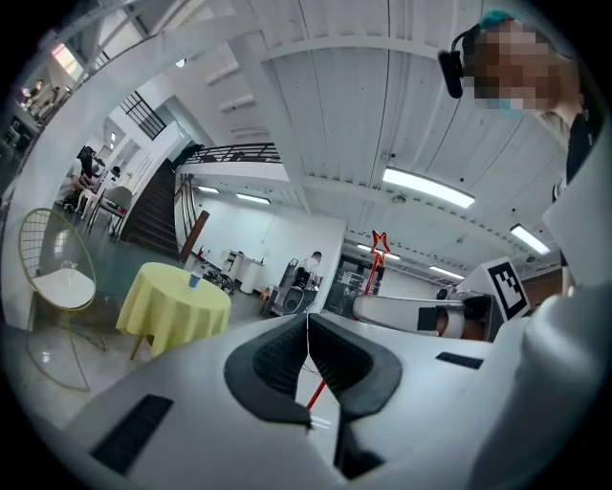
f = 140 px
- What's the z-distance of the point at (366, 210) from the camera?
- About 2790 millimetres.
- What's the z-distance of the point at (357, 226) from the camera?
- About 3577 millimetres.
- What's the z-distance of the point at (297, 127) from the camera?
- About 1652 millimetres.
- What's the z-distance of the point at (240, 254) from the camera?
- About 3271 millimetres.
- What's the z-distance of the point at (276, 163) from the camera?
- About 2783 millimetres.
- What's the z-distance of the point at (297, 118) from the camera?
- About 1507 millimetres.
